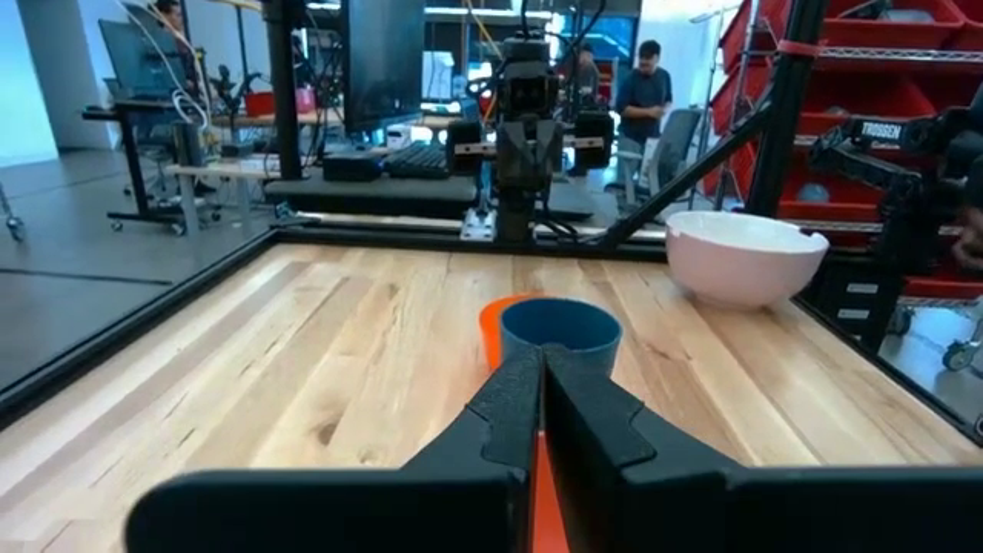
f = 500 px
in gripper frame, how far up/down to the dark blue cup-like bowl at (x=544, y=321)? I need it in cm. 9.4 down
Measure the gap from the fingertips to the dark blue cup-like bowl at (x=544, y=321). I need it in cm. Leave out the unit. 25.0
